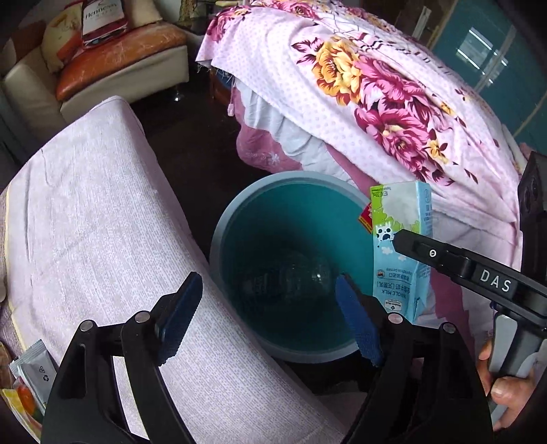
Which is the more faraway one, the teal bin at pixel (239,204) or point (205,83)?
Answer: point (205,83)
the depth at point (171,287) in cm? Round it.
Answer: approximately 14 cm
Which of point (218,143) and point (398,64) is the camera farther from?
Answer: point (218,143)
How far are the teal bin at pixel (239,204) and point (226,328) from each other in cm? Round it.
Answer: approximately 14 cm
Give me the depth of point (431,208). In cm, please. Round it.
Answer: approximately 14 cm
